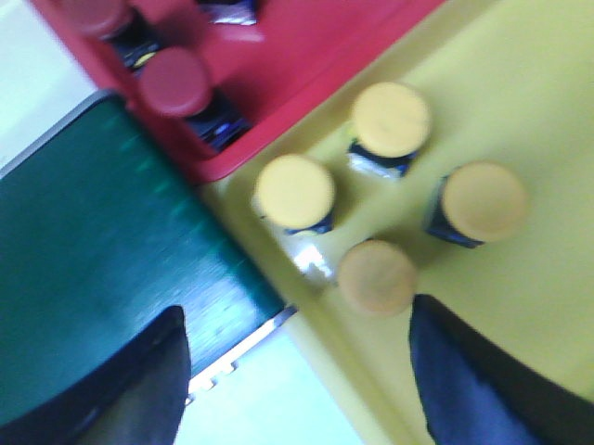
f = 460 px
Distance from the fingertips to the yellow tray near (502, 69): 9.9 inches.
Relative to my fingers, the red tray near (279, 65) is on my left.
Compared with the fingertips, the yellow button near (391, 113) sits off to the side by 1.7 inches to the right.
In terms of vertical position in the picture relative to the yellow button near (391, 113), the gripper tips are further down.
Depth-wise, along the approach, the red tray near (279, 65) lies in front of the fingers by 9.0 inches.
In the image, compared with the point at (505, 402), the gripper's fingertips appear higher.
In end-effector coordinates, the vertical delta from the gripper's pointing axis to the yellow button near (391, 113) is 1.5 inches up.
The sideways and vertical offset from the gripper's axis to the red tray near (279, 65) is 0.6 inches to the left and 2.2 inches up.
